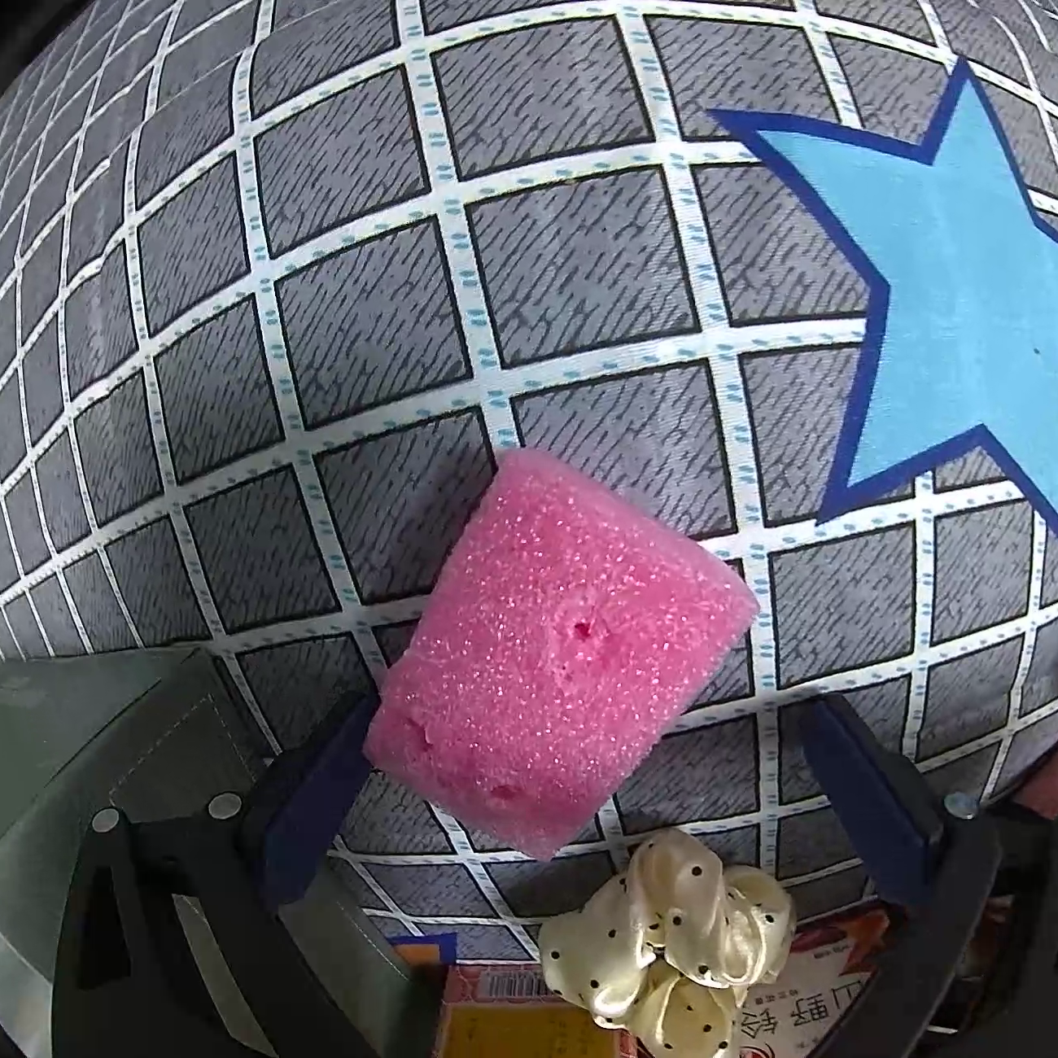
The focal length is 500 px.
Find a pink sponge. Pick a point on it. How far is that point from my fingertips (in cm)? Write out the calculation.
Where the fingertips would meet: at (591, 685), depth ≈ 13.1 cm
Pink sponge: at (574, 622), depth ≈ 8.6 cm
Forward = object depth - fingertip depth = 8.6 - 13.1 = -4.5 cm
Right of the fingertips ≈ -0.3 cm
Down from the fingertips ≈ -2.3 cm
Total distance = √(forward² + right² + down²) = √((-4.5)² + (-0.3)² + (-2.3)²) = 5.1 cm
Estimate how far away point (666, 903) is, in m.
0.113
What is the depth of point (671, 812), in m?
0.123
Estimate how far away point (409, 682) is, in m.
0.092
